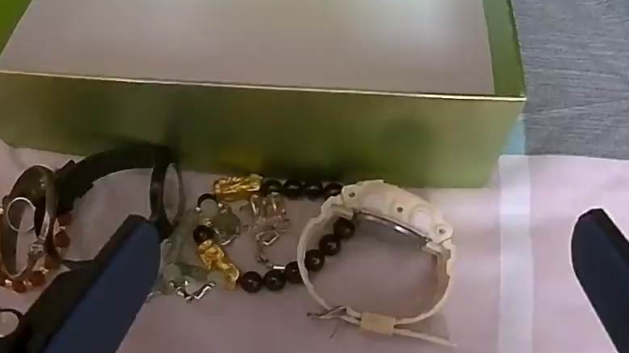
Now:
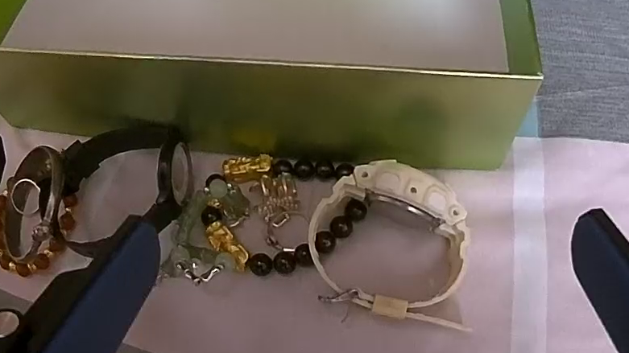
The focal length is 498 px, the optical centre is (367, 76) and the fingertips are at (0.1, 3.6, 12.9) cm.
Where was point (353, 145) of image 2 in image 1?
[340, 165]
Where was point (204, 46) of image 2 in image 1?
[194, 69]
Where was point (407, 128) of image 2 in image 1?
[393, 148]
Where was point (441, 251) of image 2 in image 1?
[427, 268]
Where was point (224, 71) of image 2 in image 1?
[213, 94]
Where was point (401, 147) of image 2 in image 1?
[387, 167]
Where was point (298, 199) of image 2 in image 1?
[287, 217]
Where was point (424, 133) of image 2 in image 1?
[410, 153]
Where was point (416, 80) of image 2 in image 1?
[402, 102]
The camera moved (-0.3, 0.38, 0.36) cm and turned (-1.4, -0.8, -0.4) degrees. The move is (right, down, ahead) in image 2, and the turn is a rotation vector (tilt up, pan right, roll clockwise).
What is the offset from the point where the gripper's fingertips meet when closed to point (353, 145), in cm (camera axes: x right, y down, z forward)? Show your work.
Same point in image 1: (340, 165)
Lens distortion: small
With the camera's turn undone = (340, 165) rotated by (1.4, 0.8, 0.4) degrees = (346, 152)
Shift in x = 346 - 353 = -7 px, too small to triangulate
Depth by eye: about 21.0 cm
Right of the camera = (x - centre x) * depth / focal length = (353 - 367) * 21.0 / 498 = -0.6 cm
Down from the camera = (y - centre y) * depth / focal length = (145 - 76) * 21.0 / 498 = 2.9 cm
From the fingertips = (right, down, depth) - fingertips = (-0.6, 2.9, 21.0) - (0.1, 3.6, 12.9) = (-0.7, -0.7, 8.1) cm
Is that point where the fingertips would close? no
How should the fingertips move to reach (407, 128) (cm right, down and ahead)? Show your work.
Same point in image 1: (393, 148)
Lens distortion: small
With the camera's turn undone = (393, 148) rotated by (1.4, 0.8, 0.4) degrees = (399, 136)
Shift in x = 399 - 407 = -8 px, too small to triangulate
Depth by eye: about 19.8 cm
Right of the camera = (x - centre x) * depth / focal length = (407 - 367) * 19.8 / 498 = 1.6 cm
Down from the camera = (y - centre y) * depth / focal length = (128 - 76) * 19.8 / 498 = 2.1 cm
From the fingertips = (right, down, depth) - fingertips = (1.6, 2.1, 19.8) - (0.1, 3.6, 12.9) = (1.5, -1.5, 6.9) cm
Is that point where the fingertips would close? no
